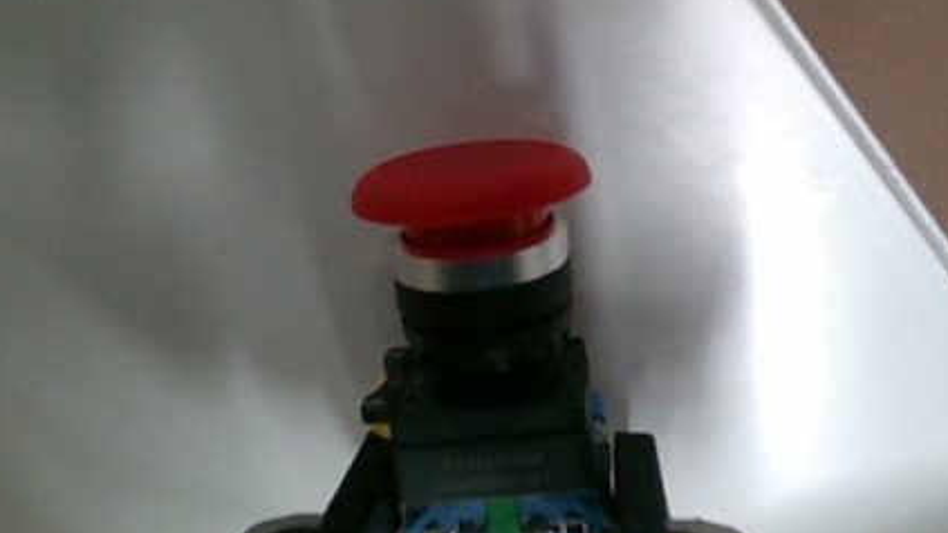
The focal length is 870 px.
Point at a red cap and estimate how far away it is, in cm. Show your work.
Pixel: (465, 200)
Endpoints: (352, 209), (578, 191)
Span in the image = sqrt((578 - 352)^2 + (209 - 191)^2) = 227 px
True span ≈ 3.6 cm
Depth = focal length * true span / span in the image = 870 * 3.6 / 227 = 13.8 cm
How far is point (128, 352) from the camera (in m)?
0.170
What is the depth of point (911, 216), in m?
0.177
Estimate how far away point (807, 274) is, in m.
0.169
